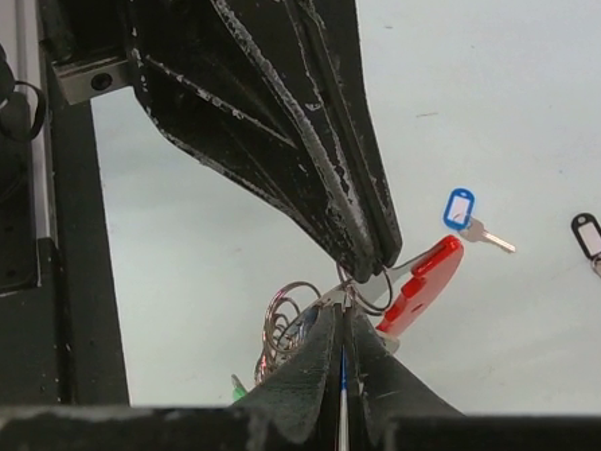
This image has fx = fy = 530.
Cropping in from just one edge, from which edge, bottom or top, would the blue-tagged key at column 459, row 207 survive longer than the red curved handle at column 432, row 275?
Answer: bottom
In 'the red curved handle at column 432, row 275 is ___ the camera than the blue-tagged key at column 459, row 207', which phrase, closer to or farther from, would make the sentence right?
Answer: closer to
If the blue-tagged key at column 459, row 207 is the target, is a leftward correction in the camera view the wrong move?
Answer: yes
